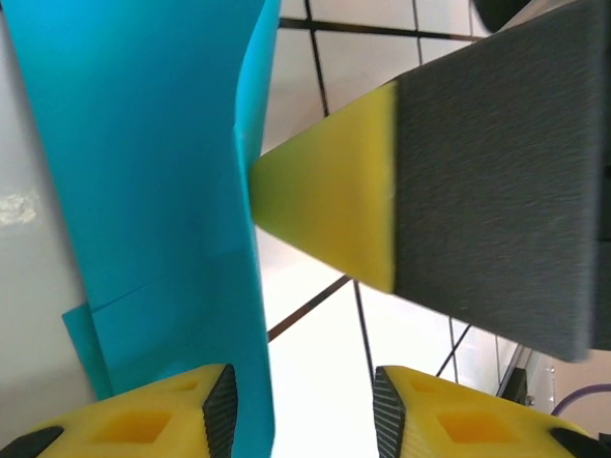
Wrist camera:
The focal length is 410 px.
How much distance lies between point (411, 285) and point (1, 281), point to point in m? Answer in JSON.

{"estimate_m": 0.078}

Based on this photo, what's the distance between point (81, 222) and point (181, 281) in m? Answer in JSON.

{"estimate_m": 0.026}

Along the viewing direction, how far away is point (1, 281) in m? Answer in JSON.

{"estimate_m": 0.079}

